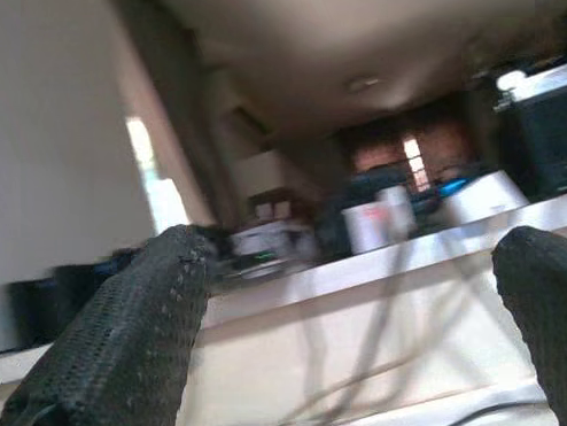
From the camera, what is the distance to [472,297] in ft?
1.814

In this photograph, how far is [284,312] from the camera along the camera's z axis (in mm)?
609

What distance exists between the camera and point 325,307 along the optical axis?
23.42 inches

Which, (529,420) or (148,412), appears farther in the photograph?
(529,420)

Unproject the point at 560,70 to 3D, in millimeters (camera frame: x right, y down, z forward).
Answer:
(398, -205, 638)

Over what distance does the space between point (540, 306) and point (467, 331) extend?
51.9 cm

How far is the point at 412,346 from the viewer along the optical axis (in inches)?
22.24

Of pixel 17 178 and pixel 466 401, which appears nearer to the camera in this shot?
pixel 466 401

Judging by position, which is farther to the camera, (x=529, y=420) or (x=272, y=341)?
(x=272, y=341)

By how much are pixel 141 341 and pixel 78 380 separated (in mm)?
11

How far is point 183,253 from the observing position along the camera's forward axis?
0.290 ft

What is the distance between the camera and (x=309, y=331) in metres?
0.597

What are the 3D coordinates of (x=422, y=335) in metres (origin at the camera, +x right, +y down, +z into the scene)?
(0.174, 0.153, 0.564)

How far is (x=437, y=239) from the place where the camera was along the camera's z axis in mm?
537

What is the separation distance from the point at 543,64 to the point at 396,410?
0.551m

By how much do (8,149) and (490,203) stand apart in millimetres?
867

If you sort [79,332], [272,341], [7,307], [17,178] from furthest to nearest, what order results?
[17,178] > [7,307] > [272,341] > [79,332]

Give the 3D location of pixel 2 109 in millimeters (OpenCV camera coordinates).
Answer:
(-540, -199, 937)

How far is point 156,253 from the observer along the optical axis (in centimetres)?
8.7

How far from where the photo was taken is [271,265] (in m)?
0.546

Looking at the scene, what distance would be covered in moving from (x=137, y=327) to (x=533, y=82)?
720mm

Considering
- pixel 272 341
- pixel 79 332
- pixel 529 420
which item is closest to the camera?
pixel 79 332
